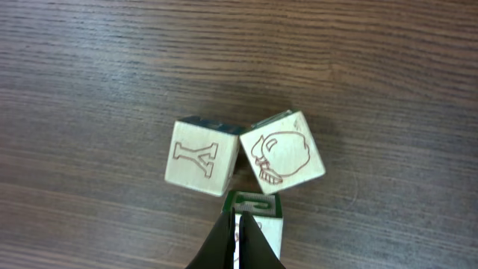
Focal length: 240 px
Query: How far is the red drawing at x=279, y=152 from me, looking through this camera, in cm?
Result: The red drawing at x=279, y=152 lies at roughly 10.6 cm from the camera.
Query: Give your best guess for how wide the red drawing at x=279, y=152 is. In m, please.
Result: The real width of the red drawing at x=279, y=152 is roughly 0.024 m.
